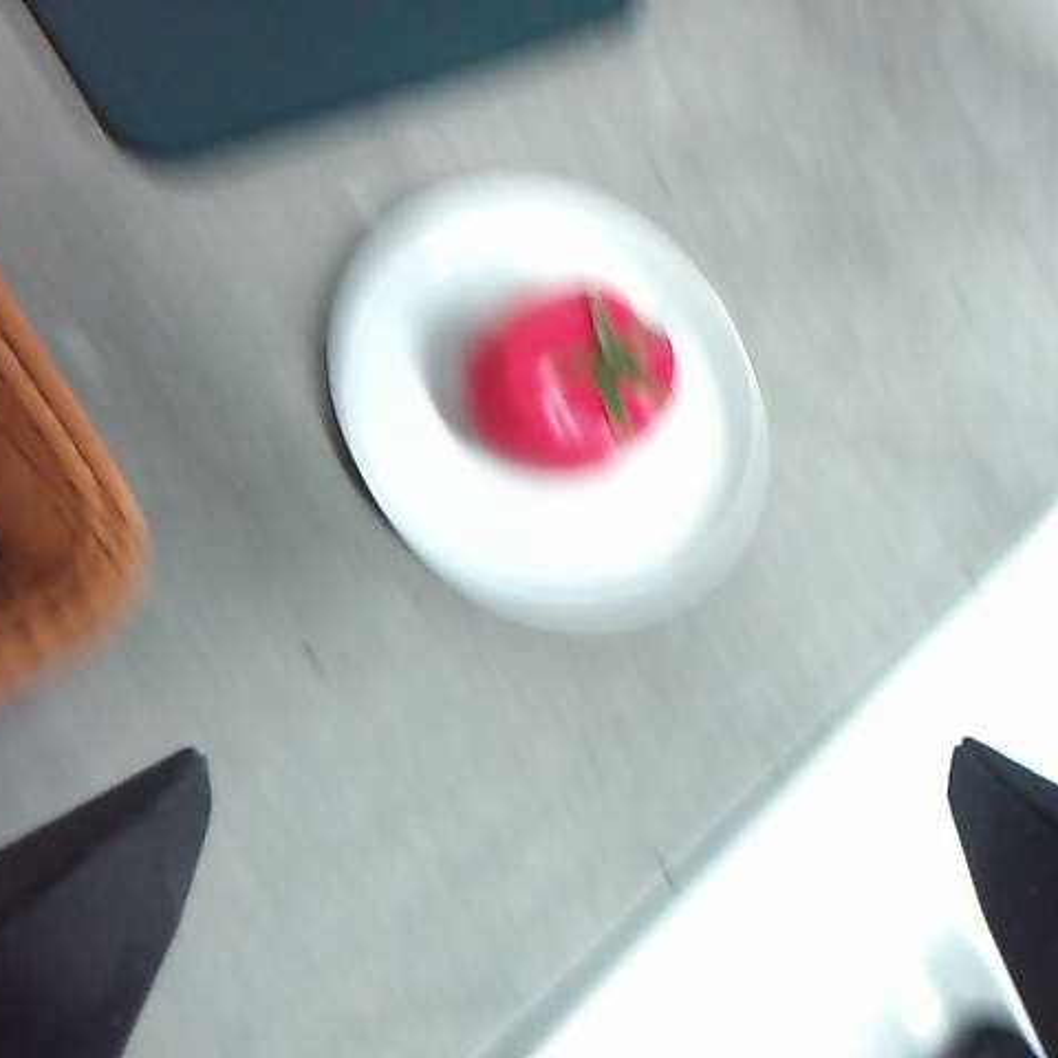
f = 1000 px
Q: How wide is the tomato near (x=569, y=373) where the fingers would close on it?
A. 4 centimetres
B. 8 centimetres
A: B
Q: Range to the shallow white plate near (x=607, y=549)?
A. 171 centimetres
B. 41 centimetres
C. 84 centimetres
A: B
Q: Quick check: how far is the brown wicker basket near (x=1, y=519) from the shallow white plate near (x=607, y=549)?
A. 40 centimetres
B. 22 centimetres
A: B
